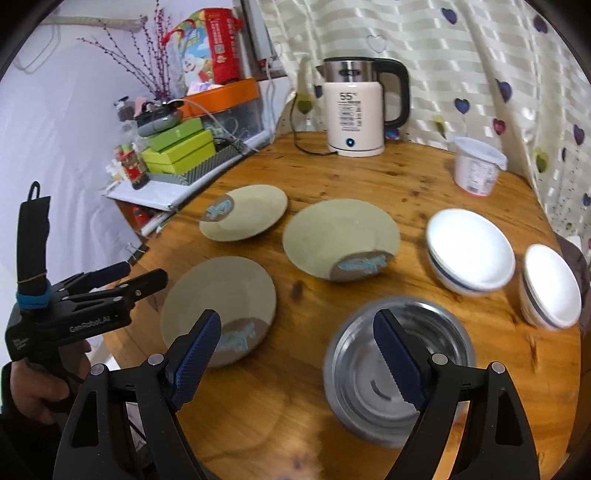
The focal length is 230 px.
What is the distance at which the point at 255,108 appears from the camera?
2.268 feet

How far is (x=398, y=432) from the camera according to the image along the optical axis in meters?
0.116

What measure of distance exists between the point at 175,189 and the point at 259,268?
0.430 meters

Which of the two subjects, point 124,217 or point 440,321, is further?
point 124,217

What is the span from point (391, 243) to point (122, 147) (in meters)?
1.134

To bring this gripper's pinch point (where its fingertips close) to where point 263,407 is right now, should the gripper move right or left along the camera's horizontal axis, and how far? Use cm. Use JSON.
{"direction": "left", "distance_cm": 3.1}

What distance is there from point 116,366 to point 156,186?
56.3 centimetres

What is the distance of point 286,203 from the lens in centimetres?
34.9

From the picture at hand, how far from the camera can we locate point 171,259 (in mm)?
338

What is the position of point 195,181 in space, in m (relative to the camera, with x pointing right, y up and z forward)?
(-0.265, 0.184, 0.542)

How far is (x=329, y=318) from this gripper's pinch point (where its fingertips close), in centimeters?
11.1

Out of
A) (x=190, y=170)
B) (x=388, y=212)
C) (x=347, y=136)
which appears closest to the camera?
(x=388, y=212)

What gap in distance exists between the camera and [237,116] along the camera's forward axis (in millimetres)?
649

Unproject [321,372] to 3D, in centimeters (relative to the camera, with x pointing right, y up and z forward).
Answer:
(2.5, -11.4, 19.0)

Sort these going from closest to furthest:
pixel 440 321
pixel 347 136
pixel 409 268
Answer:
pixel 440 321
pixel 409 268
pixel 347 136

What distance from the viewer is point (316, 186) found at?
41.0cm

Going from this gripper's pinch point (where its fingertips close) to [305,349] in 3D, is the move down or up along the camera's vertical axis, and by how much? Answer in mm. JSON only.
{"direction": "down", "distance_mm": 61}

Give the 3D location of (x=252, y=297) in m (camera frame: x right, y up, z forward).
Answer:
(-0.049, -0.053, 0.254)

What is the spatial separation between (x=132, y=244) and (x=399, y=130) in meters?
1.325

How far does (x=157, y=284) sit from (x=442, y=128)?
701mm

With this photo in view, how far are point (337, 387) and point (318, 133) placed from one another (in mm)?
682

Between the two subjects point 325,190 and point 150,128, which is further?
point 150,128

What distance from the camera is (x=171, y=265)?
12.90 inches

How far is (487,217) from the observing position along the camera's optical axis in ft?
0.939

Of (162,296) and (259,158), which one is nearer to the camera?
(162,296)

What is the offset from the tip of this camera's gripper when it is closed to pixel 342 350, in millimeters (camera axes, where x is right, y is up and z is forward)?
(37, -44, 39)

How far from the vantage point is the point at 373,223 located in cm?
29.6
